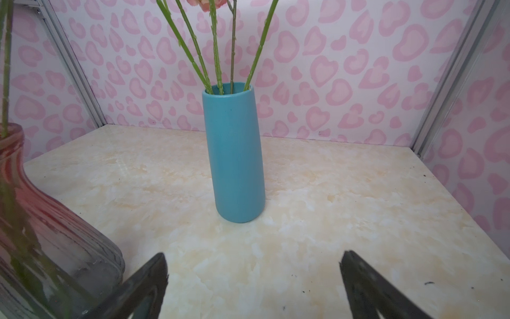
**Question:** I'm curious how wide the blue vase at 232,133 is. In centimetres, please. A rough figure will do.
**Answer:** About 8 centimetres across.

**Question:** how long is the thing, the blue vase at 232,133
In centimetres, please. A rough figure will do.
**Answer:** I'd put the blue vase at 232,133 at 22 centimetres.

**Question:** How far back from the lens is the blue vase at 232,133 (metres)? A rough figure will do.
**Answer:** Looks like 0.24 metres.

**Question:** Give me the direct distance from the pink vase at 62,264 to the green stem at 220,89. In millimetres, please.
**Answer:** The distance is about 269 millimetres.

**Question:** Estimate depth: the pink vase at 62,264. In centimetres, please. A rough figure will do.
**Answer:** Roughly 19 centimetres.

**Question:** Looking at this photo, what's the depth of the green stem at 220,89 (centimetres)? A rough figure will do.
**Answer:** Looks like 27 centimetres.

